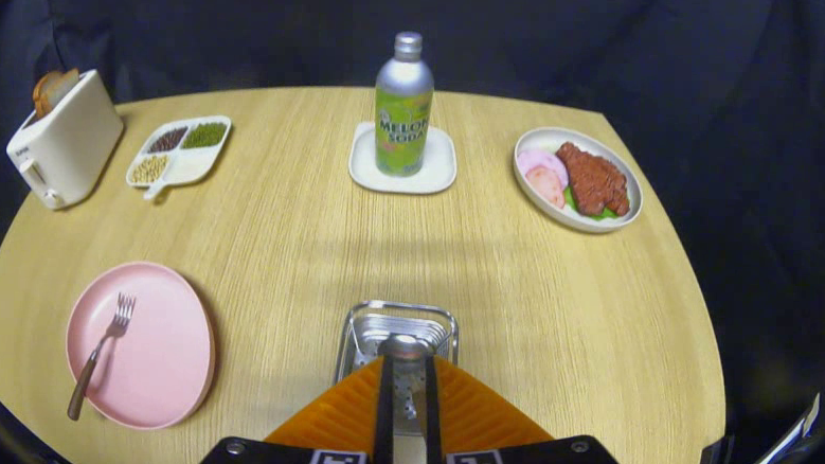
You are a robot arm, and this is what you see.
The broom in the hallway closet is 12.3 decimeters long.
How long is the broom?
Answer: The broom is 12.3 decimeters long.
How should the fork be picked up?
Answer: Grip it by its brown handle and lift it gently off the plate.
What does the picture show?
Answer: A gripper reaches over a wooden table holding a toaster, a divided dish, a melon soda bottle, a plate of food, a pink plate with a fork, and a metal tray.
With the gripper opened to 6 in, will the soda bottle located at (x=405, y=107) fit between the fingers?
Answer: Yes.
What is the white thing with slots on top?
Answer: A toaster with bread
